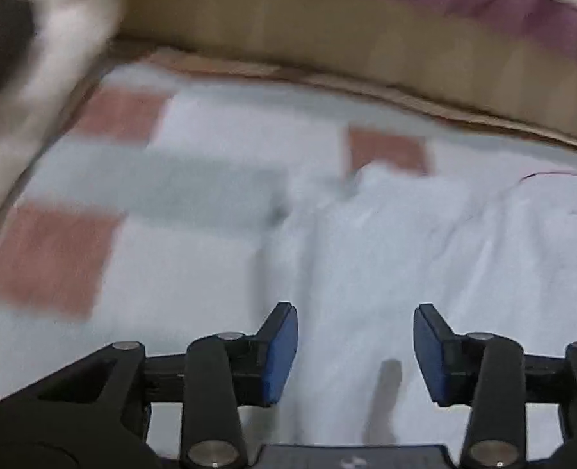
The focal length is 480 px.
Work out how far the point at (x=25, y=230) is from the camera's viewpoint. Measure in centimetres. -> 24.5 centimetres
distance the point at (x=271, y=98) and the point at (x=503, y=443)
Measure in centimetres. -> 34.0 centimetres
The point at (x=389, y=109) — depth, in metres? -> 0.396 metres
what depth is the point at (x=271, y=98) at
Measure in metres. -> 0.369 metres
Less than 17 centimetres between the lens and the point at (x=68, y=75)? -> no
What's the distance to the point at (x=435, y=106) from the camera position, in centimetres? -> 41.3 centimetres
